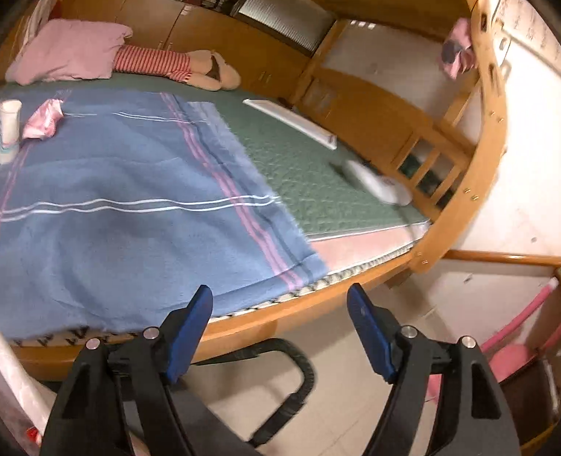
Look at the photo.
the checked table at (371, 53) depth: Not in the image
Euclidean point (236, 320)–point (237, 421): 39.8 cm
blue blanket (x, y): (119, 212)
